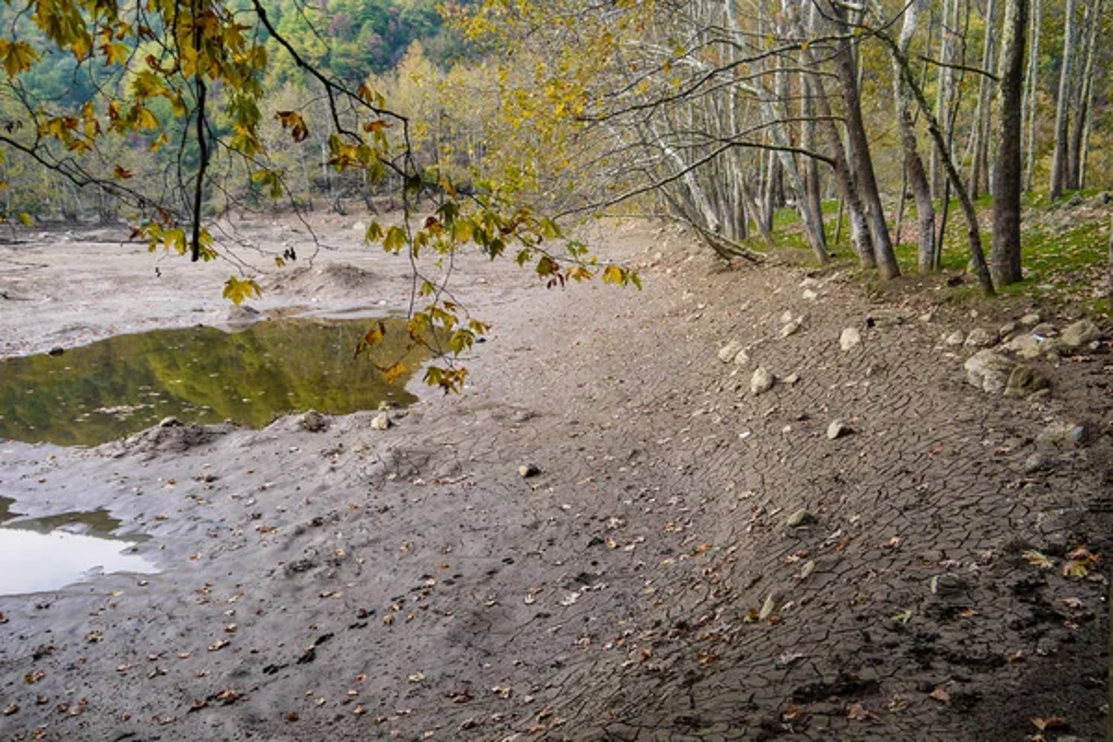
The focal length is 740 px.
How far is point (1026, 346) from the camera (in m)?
7.305
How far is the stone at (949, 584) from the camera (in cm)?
441.4
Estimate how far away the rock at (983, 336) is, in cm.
797.7
